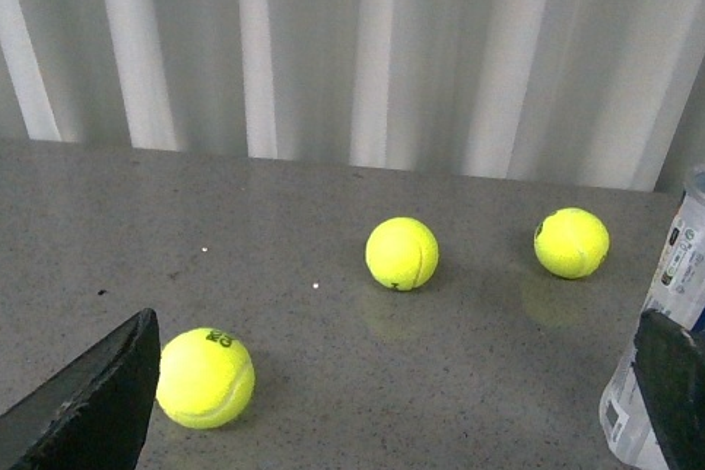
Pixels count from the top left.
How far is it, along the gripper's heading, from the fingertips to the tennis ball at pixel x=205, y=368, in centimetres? Around 20.0 cm.
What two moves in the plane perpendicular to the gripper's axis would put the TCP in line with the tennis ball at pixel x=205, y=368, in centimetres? Left: 9.6 cm / down: 20.8 cm.
